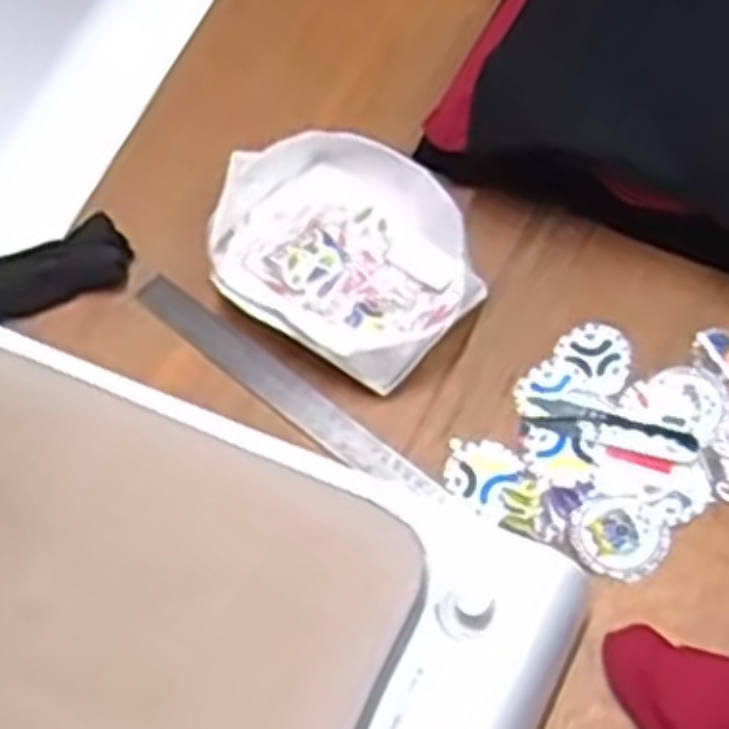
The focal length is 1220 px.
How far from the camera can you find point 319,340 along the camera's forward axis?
854mm

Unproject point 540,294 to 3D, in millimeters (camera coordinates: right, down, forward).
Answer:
(128, -51, 886)

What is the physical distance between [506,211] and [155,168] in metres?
0.31

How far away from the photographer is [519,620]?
70.9cm

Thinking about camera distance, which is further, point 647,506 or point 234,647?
point 647,506

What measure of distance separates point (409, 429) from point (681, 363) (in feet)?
0.65

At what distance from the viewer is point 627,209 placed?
86.3 cm

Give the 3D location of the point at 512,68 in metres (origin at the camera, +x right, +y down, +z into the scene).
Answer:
(0.103, -0.203, 0.864)

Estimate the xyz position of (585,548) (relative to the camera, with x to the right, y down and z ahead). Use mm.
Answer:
(146, 122, 794)

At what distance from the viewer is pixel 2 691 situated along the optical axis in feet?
2.27

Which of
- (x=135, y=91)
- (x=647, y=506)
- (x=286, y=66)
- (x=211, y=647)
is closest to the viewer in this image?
(x=211, y=647)

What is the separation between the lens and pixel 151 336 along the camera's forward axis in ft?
2.99

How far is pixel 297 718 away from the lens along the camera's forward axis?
27.11 inches

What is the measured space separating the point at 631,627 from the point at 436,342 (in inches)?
9.39

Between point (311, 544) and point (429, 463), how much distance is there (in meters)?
0.15

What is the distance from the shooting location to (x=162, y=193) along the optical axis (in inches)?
41.27

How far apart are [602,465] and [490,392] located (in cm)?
9.8

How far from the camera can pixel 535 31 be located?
2.924 feet

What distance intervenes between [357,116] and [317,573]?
1.532ft

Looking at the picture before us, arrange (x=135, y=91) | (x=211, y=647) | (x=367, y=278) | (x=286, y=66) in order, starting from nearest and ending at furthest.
(x=211, y=647), (x=367, y=278), (x=286, y=66), (x=135, y=91)

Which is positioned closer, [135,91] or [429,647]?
[429,647]

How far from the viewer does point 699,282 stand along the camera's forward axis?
87.5 cm
